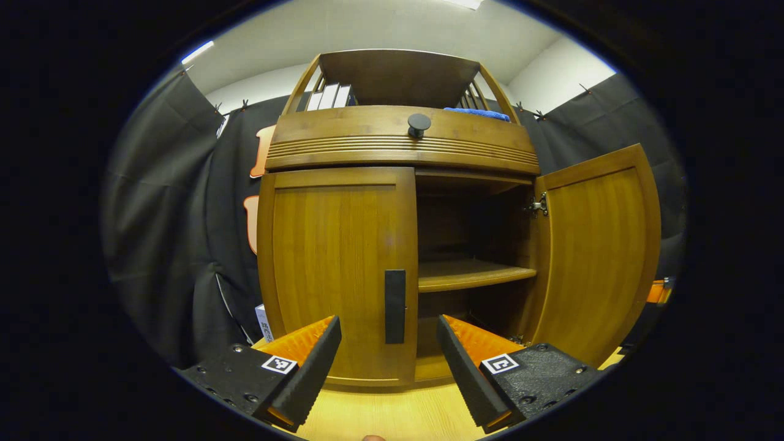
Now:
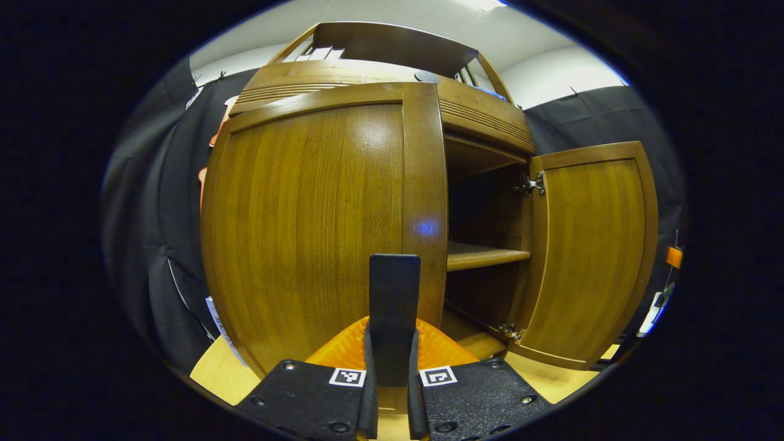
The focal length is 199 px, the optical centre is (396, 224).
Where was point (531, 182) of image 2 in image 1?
[536, 204]
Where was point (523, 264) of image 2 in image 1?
[530, 281]
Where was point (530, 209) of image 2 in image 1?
[536, 229]
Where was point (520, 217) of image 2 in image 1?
[528, 237]
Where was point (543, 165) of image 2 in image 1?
[546, 186]
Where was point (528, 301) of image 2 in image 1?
[535, 315]
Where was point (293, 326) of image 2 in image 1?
hidden
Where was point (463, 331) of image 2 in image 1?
hidden
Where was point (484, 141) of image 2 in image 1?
[484, 171]
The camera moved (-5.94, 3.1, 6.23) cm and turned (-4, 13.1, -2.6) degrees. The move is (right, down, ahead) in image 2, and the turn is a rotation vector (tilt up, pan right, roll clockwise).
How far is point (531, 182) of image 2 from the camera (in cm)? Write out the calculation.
Same point in image 1: (536, 204)
Lens distortion: too large to triangulate
Depth ≈ 30.3 cm
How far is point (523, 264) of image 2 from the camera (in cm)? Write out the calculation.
Same point in image 1: (530, 281)
Lens distortion: too large to triangulate
Depth ≈ 33.2 cm
